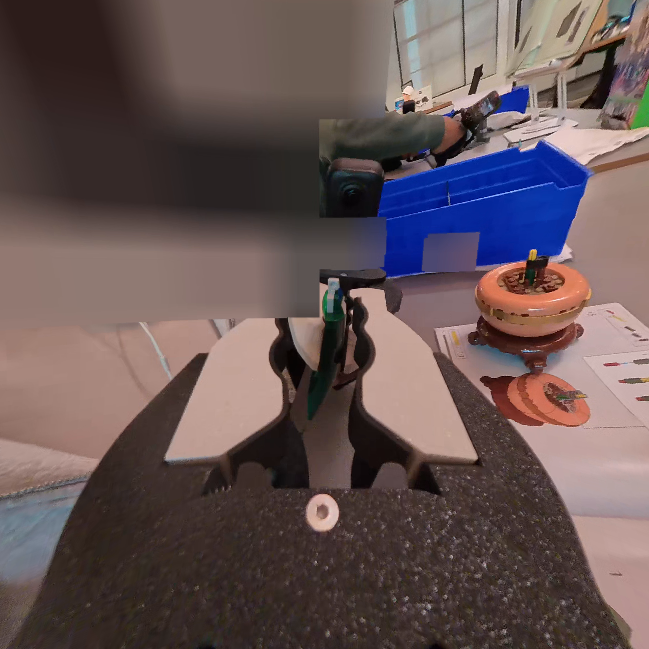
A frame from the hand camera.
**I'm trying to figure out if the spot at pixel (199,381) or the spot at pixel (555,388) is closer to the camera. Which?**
Of the spot at pixel (199,381) and the spot at pixel (555,388), the one in front from the camera's view is the spot at pixel (199,381).

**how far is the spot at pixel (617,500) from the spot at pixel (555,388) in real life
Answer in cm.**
A straight line from the spot at pixel (555,388) to the spot at pixel (617,500) would be 8.7 centimeters long.

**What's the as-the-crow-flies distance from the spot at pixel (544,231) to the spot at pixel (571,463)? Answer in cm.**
The vector from the spot at pixel (544,231) to the spot at pixel (571,463) has a length of 29.3 centimeters.

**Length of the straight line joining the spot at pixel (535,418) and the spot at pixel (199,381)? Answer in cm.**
A string stretched from the spot at pixel (535,418) to the spot at pixel (199,381) would measure 24.9 centimeters.

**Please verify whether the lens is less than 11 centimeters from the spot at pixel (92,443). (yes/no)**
no

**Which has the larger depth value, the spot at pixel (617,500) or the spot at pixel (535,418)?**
Checking the spot at pixel (617,500) against the spot at pixel (535,418), the farther from the camera turns out to be the spot at pixel (535,418).

